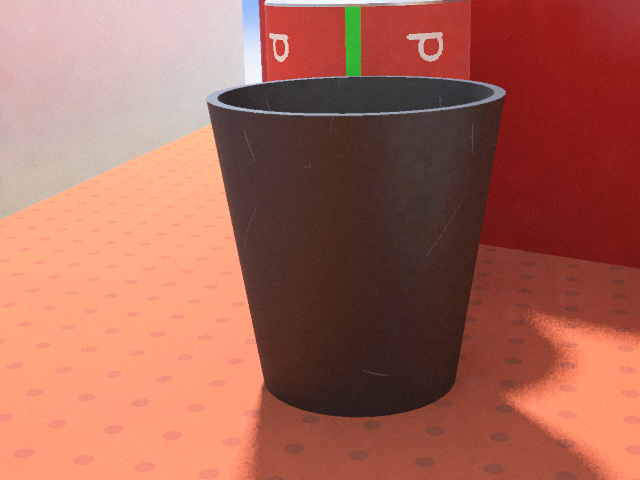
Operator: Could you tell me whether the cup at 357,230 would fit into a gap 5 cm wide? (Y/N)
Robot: N.
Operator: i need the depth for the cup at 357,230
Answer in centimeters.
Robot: 24.1 cm.
